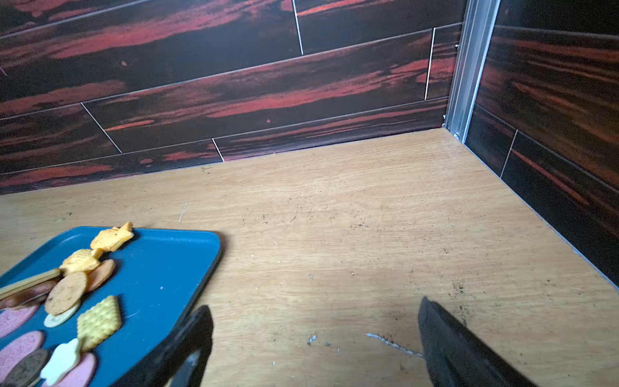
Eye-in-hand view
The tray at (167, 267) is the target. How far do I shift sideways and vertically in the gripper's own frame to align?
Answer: left by 18.2 cm, then down by 10.9 cm
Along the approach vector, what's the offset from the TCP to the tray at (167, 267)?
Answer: about 13.5 cm
